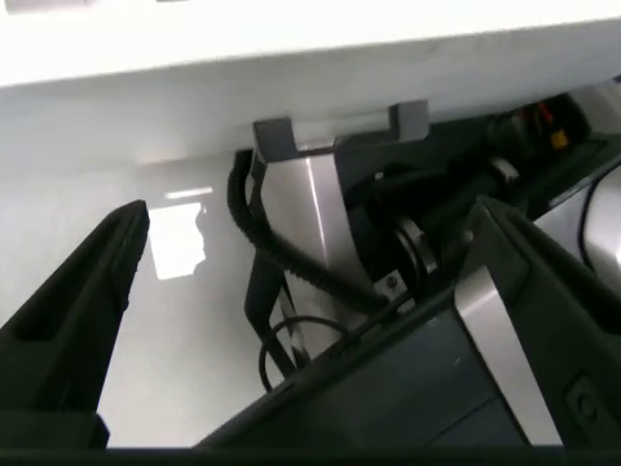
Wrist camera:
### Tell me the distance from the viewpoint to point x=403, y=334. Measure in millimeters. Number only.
248

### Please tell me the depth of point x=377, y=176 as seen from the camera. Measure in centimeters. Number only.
50.9

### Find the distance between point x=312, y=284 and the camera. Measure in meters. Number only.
0.440

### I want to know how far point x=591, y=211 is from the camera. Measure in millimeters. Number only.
298

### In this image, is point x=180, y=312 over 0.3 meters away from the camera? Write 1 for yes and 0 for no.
1

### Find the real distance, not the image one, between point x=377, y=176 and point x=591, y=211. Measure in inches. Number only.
9.6

